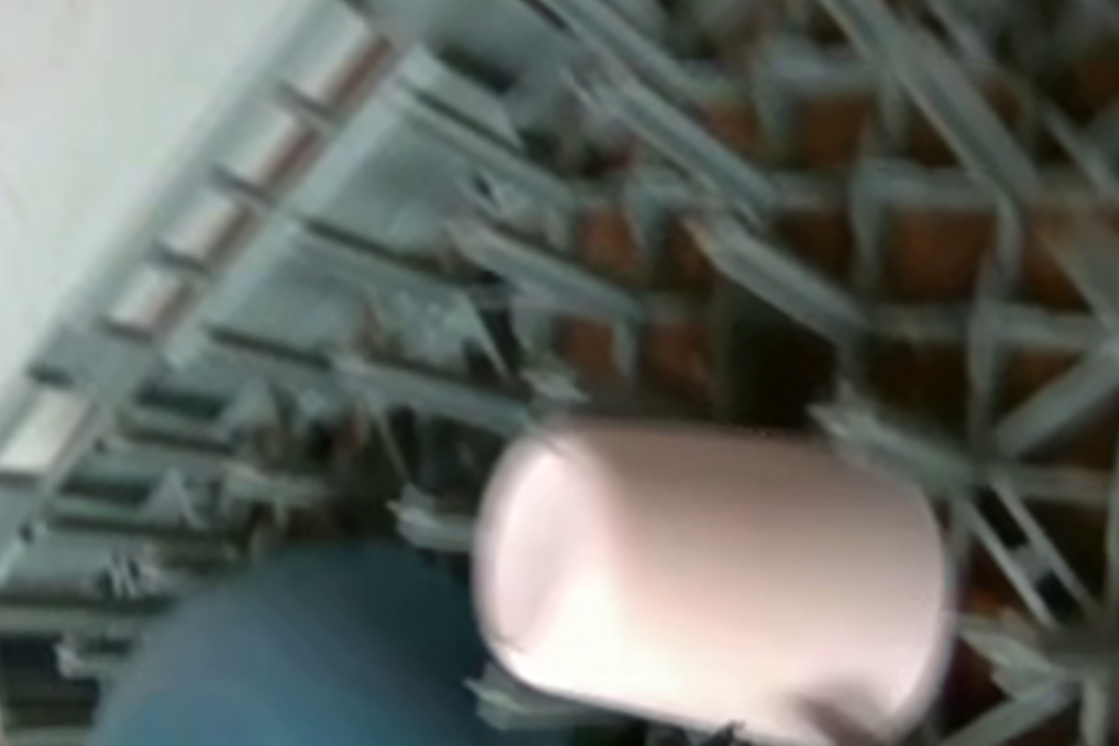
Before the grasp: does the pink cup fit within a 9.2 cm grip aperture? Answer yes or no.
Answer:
Yes.
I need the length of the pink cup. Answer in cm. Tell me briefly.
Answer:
10.8 cm end to end.
